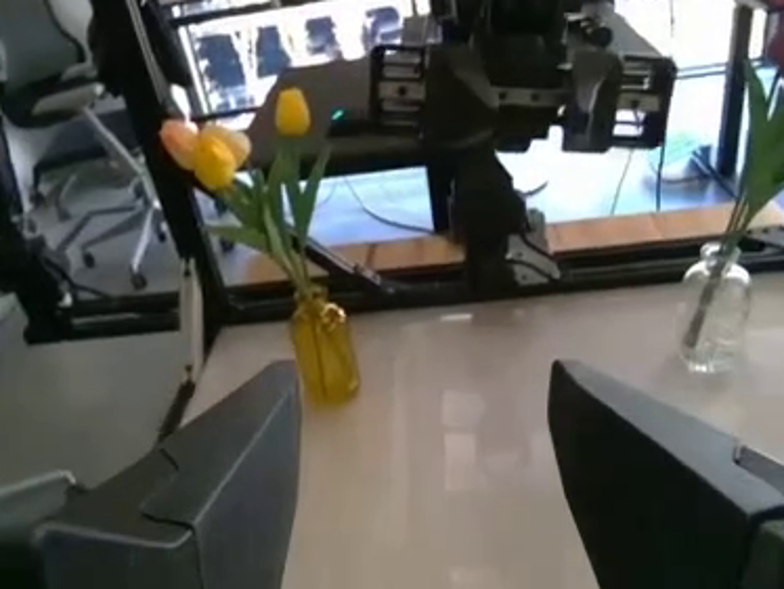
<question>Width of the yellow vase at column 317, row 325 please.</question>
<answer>5.9 cm.</answer>
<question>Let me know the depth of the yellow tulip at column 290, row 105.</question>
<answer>69.6 cm.</answer>
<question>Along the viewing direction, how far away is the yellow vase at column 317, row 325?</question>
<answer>69.6 cm.</answer>
